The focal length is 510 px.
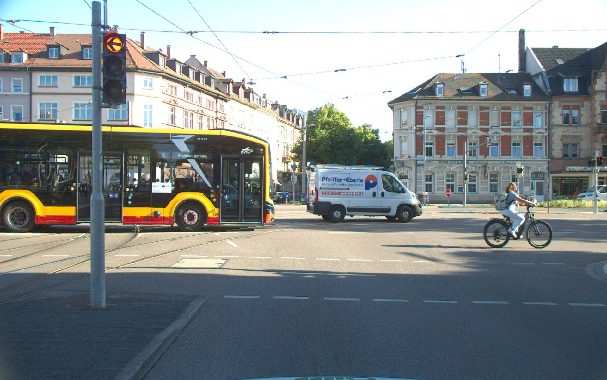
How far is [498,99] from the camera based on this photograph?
57.5 metres

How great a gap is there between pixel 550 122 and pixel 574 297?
5662 cm

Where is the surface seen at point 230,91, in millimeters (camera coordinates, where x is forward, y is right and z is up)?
(78059, -11928, 13909)

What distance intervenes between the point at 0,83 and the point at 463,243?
5928 cm

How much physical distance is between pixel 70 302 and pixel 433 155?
2152 inches

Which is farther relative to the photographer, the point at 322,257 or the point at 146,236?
the point at 146,236

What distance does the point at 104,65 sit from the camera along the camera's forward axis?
6.05 metres

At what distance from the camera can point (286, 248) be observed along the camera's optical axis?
12.5 m

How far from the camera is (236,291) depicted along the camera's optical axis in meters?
7.27

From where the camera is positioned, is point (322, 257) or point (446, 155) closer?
point (322, 257)

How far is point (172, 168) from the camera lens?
16173 mm

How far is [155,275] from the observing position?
8.18m

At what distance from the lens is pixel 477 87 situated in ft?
192

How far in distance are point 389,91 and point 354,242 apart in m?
10.5

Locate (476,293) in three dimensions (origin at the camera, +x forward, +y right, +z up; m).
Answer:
(7.54, 2.48, -1.50)

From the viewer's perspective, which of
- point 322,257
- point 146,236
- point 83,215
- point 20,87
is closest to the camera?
point 322,257

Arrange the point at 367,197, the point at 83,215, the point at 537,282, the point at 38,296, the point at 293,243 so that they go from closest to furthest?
the point at 38,296 < the point at 537,282 < the point at 293,243 < the point at 83,215 < the point at 367,197

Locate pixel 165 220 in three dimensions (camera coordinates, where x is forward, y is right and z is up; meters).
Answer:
(16.38, -4.59, -1.02)

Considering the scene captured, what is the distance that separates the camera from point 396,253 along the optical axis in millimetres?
11979

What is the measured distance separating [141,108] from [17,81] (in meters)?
14.1

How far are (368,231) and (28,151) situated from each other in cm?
1116

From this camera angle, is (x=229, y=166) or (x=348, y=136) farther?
(x=348, y=136)

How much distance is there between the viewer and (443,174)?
5787cm
